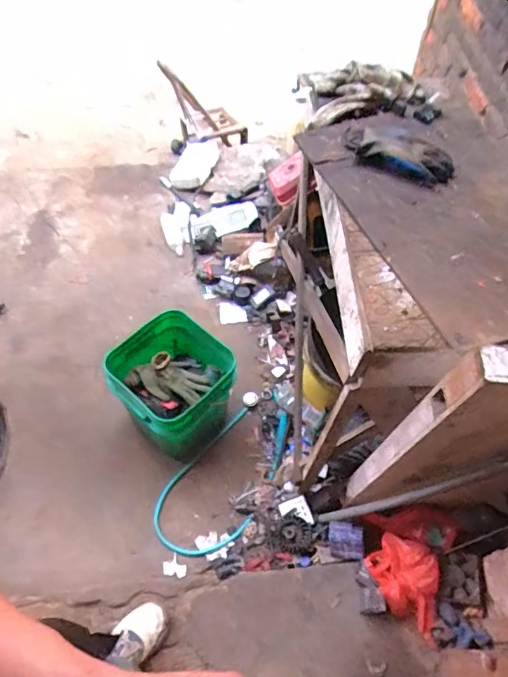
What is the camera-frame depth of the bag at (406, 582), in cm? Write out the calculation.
Opposite edges: (385, 532), (433, 646)
Real span across the view ≈ 32.5 cm
Span in pixels = sqrt((433 - 385)^2 + (646 - 532)^2) = 124 px
Focal length ≈ 460 px
Distance from the camera = focal length * real span / span in pixels = 460 * 32.5 / 124 = 120.6 cm
